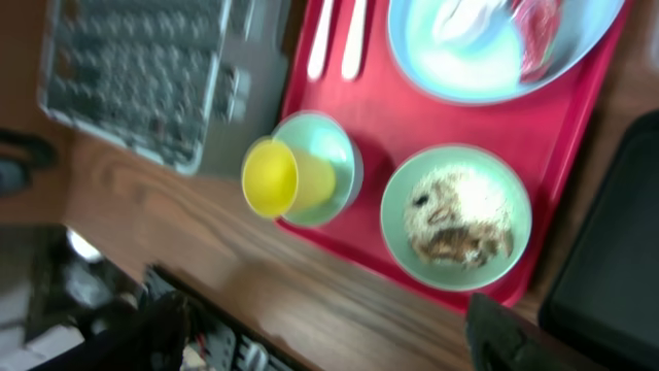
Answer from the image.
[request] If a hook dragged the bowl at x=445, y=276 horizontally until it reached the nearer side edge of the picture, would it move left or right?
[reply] right
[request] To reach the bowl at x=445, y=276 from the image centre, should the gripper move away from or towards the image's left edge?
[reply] away from
